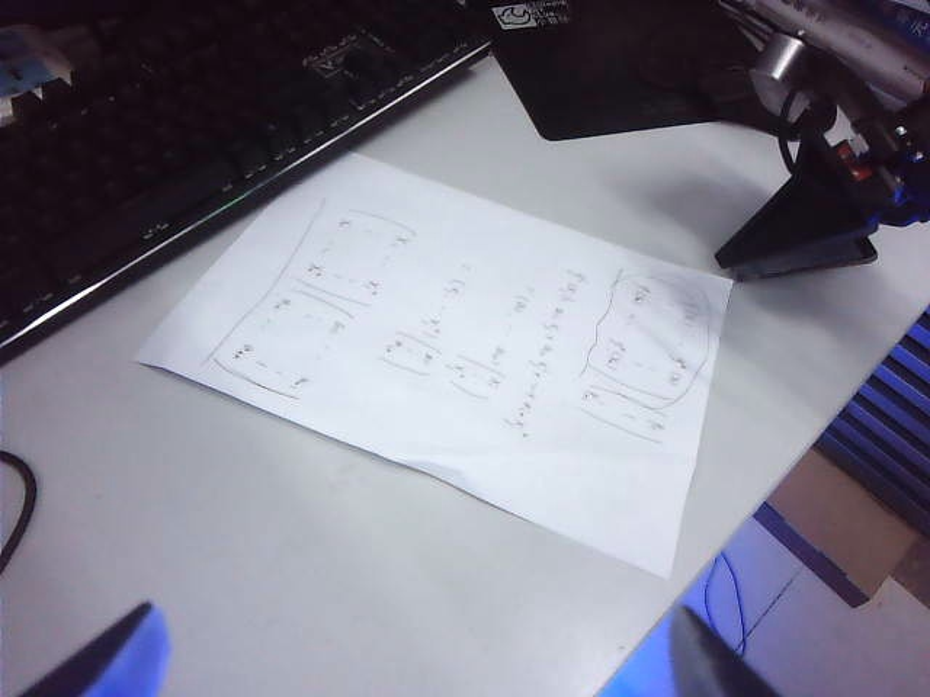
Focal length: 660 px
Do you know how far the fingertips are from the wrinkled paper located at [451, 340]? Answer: around 29.0 cm
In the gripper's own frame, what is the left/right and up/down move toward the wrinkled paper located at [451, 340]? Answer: left: 0.9 cm, down: 10.1 cm
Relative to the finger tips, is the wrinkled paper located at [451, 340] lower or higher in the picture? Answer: higher
